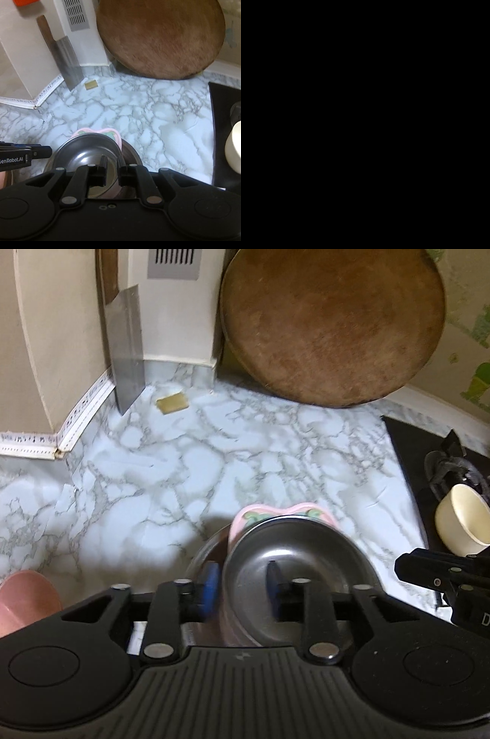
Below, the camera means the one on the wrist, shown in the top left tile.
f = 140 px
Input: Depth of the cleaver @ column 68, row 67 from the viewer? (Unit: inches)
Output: 18.7 inches
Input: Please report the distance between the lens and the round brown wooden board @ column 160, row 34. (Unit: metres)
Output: 0.345 metres
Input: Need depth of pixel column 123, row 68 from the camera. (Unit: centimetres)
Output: 56.0 centimetres
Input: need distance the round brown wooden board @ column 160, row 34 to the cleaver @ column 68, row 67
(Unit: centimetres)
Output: 33.0 centimetres
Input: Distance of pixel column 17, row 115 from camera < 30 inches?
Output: yep
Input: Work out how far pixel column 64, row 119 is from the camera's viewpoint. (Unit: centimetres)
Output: 41.0 centimetres
